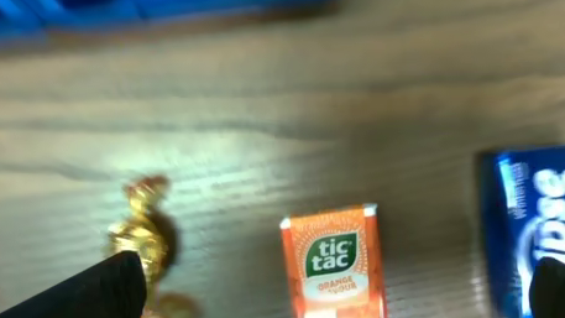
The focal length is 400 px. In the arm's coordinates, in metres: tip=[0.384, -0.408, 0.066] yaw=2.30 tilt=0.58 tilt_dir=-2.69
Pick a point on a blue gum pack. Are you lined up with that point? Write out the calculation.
Blue gum pack: pixel (545, 238)
Where the gripper would land: (313, 241)
Offset right in the picture ≈ 0.087 m
Offset up in the picture ≈ 0.003 m
Picture right, in the arm's axes = (cos(yaw), sin(yaw)) = (cos(2.30), sin(2.30)) = (-0.666, 0.746)
Picture up, in the arm's axes = (-sin(yaw), cos(yaw)) = (-0.746, -0.666)
Move = offset right × picture right + offset up × picture up = 0.087 × (-0.666, 0.746) + 0.003 × (-0.746, -0.666) = (-0.060, 0.063) m
Target = tip + move = (0.384, -0.408) + (-0.060, 0.063) = (0.324, -0.345) m
Distance to move = √((-0.060)² + 0.063²) = 0.087 m
Lined up (within 0.02 m)? 0.087 ≥ 0.02, so no
